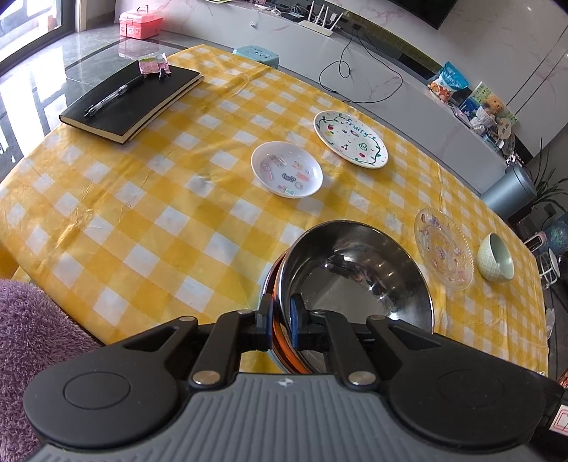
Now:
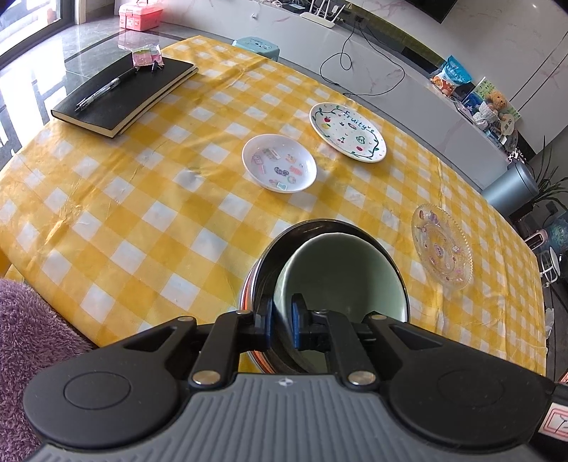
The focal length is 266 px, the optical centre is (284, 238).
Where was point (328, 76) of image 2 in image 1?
[327, 84]
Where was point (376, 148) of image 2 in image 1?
[378, 155]
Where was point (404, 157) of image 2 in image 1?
[405, 163]
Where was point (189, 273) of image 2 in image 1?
[202, 276]
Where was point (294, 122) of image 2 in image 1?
[299, 129]
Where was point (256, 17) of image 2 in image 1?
[255, 25]
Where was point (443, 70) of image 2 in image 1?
[440, 76]
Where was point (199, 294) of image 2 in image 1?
[212, 296]
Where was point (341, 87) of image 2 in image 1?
[340, 95]
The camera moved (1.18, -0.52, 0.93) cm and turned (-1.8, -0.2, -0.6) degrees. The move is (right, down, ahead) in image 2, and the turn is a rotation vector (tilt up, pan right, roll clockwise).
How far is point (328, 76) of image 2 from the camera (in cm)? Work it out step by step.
Same point in image 1: (327, 84)
Lens distortion: too large to triangulate
Depth by eye ≈ 133.0 cm
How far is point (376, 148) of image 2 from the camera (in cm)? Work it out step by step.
Same point in image 1: (378, 155)
Lens distortion: too large to triangulate
Depth by eye ≈ 42.1 cm
